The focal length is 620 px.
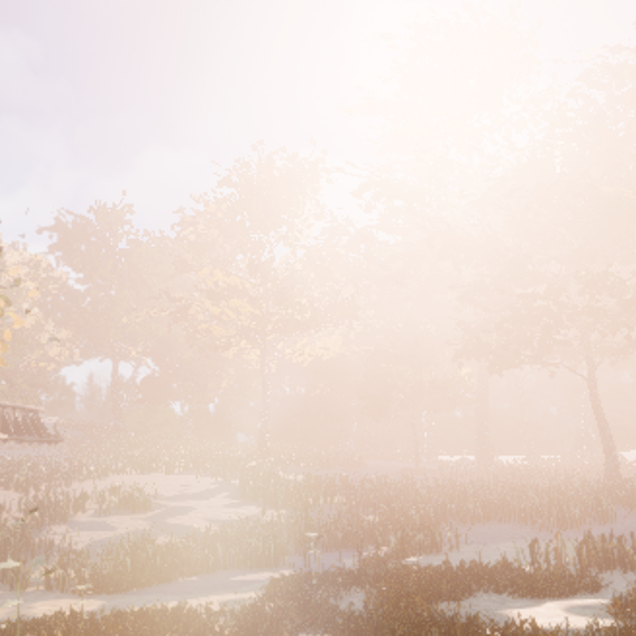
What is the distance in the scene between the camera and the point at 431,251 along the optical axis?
49.8 metres

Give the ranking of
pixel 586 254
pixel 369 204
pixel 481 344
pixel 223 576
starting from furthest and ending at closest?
pixel 369 204
pixel 481 344
pixel 586 254
pixel 223 576

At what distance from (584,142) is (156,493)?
38.9 m

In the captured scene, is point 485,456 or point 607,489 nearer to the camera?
point 607,489

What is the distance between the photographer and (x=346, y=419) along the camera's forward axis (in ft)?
255

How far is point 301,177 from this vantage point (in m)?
55.0

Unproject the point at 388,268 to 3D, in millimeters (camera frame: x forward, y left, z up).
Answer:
(48706, -5452, 3870)

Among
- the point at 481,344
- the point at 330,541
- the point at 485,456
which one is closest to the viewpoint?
the point at 330,541

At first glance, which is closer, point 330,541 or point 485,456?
point 330,541

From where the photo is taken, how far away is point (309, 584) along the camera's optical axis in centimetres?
1815

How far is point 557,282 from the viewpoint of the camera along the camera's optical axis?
42621 mm

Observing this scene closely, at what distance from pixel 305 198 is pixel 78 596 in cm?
3784

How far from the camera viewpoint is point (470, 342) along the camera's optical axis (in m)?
49.9

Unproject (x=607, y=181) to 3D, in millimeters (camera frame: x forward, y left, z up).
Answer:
(42064, -19225, 9109)

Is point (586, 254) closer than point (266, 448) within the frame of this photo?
Yes

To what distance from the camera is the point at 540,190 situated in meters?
41.7

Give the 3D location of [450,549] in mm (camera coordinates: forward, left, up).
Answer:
(25604, -5383, -9460)

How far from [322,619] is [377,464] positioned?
46754 mm

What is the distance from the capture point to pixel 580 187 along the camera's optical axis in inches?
1657

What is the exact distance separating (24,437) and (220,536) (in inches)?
450

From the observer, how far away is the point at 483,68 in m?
50.5

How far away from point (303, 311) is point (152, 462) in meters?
17.9

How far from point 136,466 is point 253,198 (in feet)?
79.1
